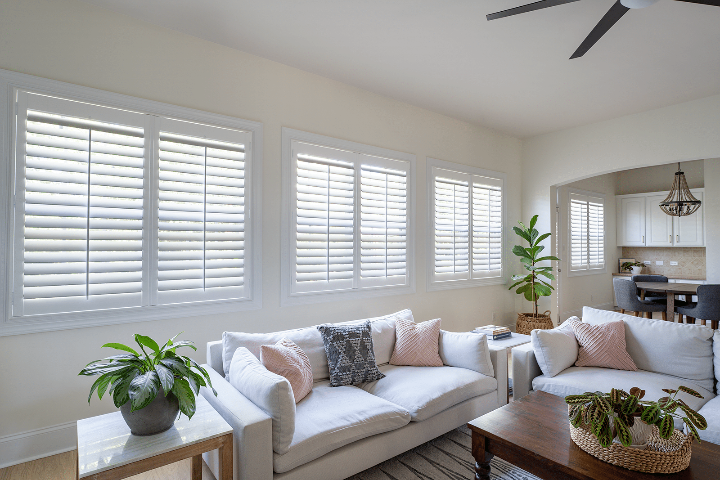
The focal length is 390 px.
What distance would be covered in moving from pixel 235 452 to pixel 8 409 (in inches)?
64.4

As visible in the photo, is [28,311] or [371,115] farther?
[371,115]

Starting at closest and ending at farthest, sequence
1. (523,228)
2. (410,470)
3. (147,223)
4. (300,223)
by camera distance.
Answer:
1. (410,470)
2. (147,223)
3. (300,223)
4. (523,228)

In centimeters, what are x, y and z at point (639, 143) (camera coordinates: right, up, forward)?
(333, 115, 462)

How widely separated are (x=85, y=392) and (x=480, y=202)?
15.0 ft

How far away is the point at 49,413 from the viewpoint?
2443 mm

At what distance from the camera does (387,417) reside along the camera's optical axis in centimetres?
215

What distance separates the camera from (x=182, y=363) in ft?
5.76

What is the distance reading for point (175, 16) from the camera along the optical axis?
107 inches

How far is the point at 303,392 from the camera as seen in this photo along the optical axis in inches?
88.7

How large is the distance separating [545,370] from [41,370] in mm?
3296

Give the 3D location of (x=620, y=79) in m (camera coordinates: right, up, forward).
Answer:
(2.49, 1.54, 3.72)

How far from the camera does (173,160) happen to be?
9.49ft

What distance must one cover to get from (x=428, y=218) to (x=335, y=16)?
2451mm

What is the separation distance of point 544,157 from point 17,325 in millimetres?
5899

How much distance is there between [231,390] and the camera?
2.05 metres

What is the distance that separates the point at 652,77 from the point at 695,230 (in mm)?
4404

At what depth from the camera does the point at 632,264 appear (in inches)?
293

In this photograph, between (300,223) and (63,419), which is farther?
(300,223)

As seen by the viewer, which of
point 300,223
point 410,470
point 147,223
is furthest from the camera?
point 300,223

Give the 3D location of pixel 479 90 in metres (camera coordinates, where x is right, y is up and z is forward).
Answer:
(1.23, 1.54, 3.99)

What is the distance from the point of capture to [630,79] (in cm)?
372

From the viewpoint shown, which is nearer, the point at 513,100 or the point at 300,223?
the point at 300,223
